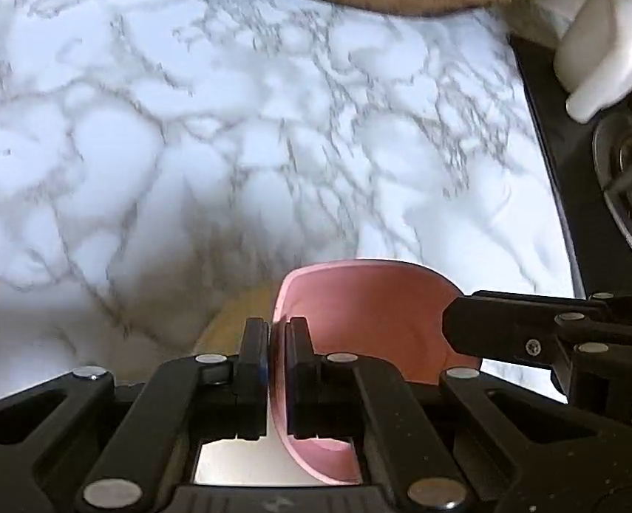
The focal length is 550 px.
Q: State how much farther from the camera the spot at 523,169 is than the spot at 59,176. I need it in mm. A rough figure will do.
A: Around 128 mm.
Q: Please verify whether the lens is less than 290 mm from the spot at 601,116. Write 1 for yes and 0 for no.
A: 0
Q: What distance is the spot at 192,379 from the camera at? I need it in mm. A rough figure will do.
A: Around 101 mm.
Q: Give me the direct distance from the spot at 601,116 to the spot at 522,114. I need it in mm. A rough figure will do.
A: Around 106 mm.
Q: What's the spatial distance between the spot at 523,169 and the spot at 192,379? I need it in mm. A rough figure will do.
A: Around 387 mm.
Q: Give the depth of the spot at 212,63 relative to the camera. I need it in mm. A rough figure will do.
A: Around 371 mm.
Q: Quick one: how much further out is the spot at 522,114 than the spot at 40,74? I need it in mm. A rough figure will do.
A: Around 137 mm.
